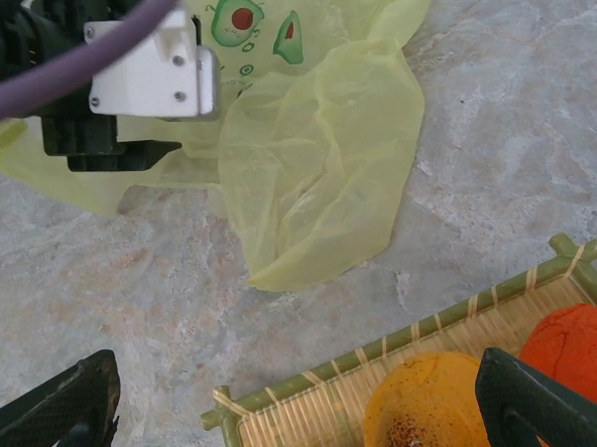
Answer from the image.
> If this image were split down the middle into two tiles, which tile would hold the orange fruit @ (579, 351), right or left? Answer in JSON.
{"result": "right"}
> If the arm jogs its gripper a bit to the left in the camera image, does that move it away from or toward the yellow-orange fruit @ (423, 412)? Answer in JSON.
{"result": "away from"}
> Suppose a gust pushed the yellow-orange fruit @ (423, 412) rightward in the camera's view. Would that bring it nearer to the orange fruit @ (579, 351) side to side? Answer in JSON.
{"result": "yes"}
